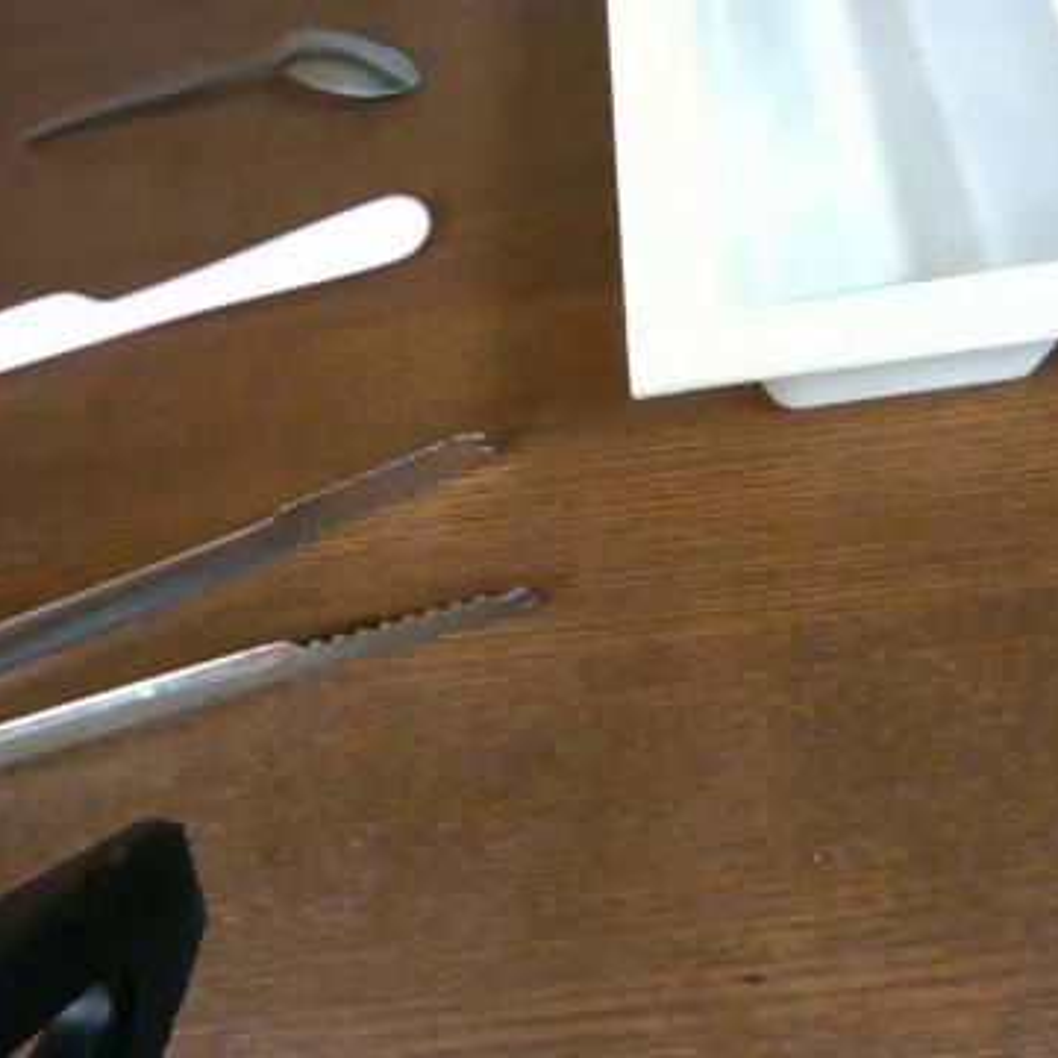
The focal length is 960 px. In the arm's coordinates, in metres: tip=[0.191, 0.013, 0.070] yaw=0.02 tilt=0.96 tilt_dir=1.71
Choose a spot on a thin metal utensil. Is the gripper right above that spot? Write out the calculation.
Thin metal utensil: at (274, 662)
Where the gripper would land: (723, 941)
Error right in the image: about -0.094 m
Error up in the image: about 0.056 m
Image right, in the arm's axes = (cos(yaw), sin(yaw)) = (cos(0.02), sin(0.02)) = (1.000, 0.020)
Image up, in the arm's axes = (-sin(yaw), cos(yaw)) = (-0.020, 1.000)
Move = error right * image right + error up * image up = -0.094 * (1.000, 0.020) + 0.056 * (-0.020, 1.000) = (-0.095, 0.054) m
Target = tip + move = (0.191, 0.013) + (-0.095, 0.054) = (0.096, 0.067) m
Distance to move = sqrt((-0.095)^2 + 0.054^2) = 0.109 m
Lined up (within 0.02 m)? 0.109 >= 0.02, so no
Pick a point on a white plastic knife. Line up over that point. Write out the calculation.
White plastic knife: at (360, 239)
Where the gripper would land: (723, 941)
Error right in the image: about -0.092 m
Error up in the image: about 0.175 m
Image right, in the arm's axes = (cos(yaw), sin(yaw)) = (cos(0.02), sin(0.02)) = (1.000, 0.020)
Image up, in the arm's axes = (-sin(yaw), cos(yaw)) = (-0.020, 1.000)
Move = error right * image right + error up * image up = -0.092 * (1.000, 0.020) + 0.175 * (-0.020, 1.000) = (-0.096, 0.173) m
Target = tip + move = (0.191, 0.013) + (-0.096, 0.173) = (0.095, 0.186) m
Distance to move = sqrt((-0.096)^2 + 0.173^2) = 0.198 m
Lined up before the move (within 0.02 m)? 0.198 >= 0.02, so no
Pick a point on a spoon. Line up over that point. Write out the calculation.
Spoon: at (351, 69)
Where the gripper would land: (723, 941)
Error right in the image: about -0.104 m
Error up in the image: about 0.244 m
Image right, in the arm's axes = (cos(yaw), sin(yaw)) = (cos(0.02), sin(0.02)) = (1.000, 0.020)
Image up, in the arm's axes = (-sin(yaw), cos(yaw)) = (-0.020, 1.000)
Move = error right * image right + error up * image up = -0.104 * (1.000, 0.020) + 0.244 * (-0.020, 1.000) = (-0.109, 0.242) m
Target = tip + move = (0.191, 0.013) + (-0.109, 0.242) = (0.082, 0.255) m
Distance to move = sqrt((-0.109)^2 + 0.242^2) = 0.265 m
Lined up before the move (within 0.02 m)? 0.265 >= 0.02, so no
